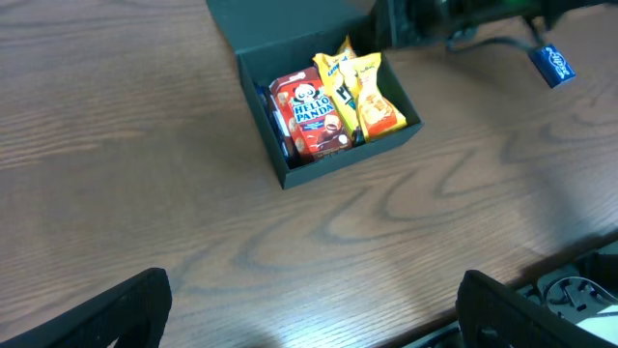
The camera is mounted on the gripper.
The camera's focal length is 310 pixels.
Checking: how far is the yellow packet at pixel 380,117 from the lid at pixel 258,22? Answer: 22.4cm
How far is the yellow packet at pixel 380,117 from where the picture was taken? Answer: 43.6cm
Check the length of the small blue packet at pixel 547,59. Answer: 7.5cm
